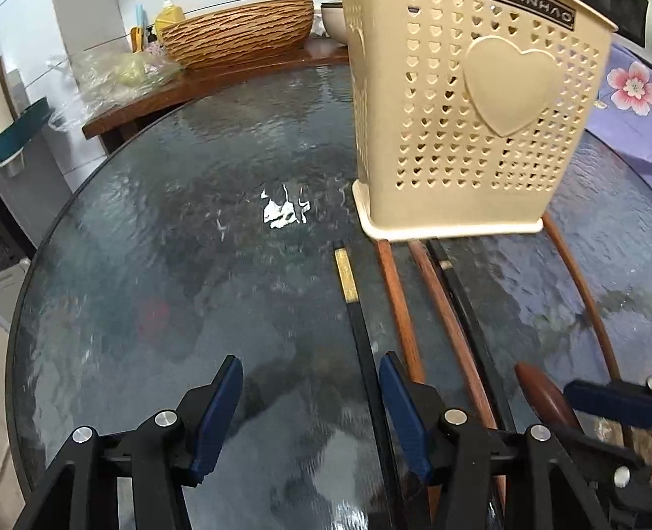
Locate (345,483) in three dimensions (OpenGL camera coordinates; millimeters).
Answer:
(9, -85, -96)

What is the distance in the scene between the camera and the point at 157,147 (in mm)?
299

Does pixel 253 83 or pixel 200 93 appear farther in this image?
pixel 200 93

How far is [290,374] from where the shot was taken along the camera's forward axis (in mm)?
128

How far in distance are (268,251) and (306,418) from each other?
0.10 m

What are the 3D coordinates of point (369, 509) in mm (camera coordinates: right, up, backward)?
(18, -93, -88)

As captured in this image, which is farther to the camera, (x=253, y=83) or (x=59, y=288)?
(x=253, y=83)

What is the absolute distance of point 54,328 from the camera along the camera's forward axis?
0.14 m

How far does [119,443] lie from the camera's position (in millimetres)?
61

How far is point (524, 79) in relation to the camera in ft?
0.31

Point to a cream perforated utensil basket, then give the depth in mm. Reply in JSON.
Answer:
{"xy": [471, 111], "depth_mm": 112}

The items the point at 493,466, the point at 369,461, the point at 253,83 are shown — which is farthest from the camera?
the point at 253,83

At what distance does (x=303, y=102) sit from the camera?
343 millimetres

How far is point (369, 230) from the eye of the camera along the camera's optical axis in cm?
17.5

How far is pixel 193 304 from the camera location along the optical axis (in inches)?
6.08

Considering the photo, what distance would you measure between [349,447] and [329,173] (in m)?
0.19

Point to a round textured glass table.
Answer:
[154,264]

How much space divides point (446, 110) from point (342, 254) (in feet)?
0.31

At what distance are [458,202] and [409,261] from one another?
44mm

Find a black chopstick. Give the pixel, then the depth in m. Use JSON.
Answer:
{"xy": [362, 344], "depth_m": 0.135}
